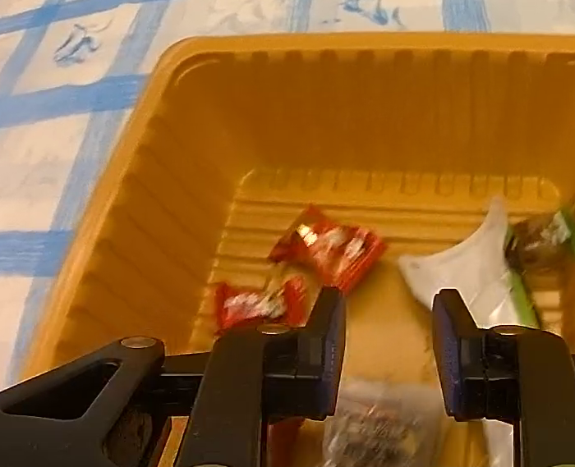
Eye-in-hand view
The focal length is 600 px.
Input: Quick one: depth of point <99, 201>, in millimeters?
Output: 242 millimeters
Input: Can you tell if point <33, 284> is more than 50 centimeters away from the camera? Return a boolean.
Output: False
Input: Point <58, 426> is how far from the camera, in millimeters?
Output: 70 millimeters
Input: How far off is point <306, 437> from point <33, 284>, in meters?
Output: 0.176 meters
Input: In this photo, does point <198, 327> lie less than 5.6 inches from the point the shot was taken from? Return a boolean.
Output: False
